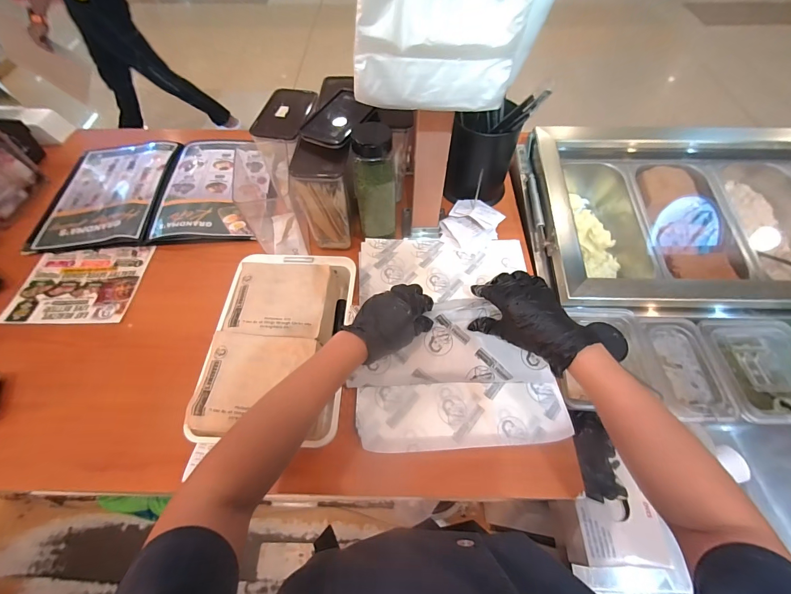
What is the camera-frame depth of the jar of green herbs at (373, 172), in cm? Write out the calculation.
Edge pixels: (369, 121), (379, 238)
Physical size parallel to the image plane ≈ 20.3 cm
Apparent size = √((379 - 369)² + (238 - 121)²) = 117 px
Focal length ≈ 340 px
Distance from the camera = focal length × physical size / apparent size = 340 × 20.3 / 117 = 59.0 cm
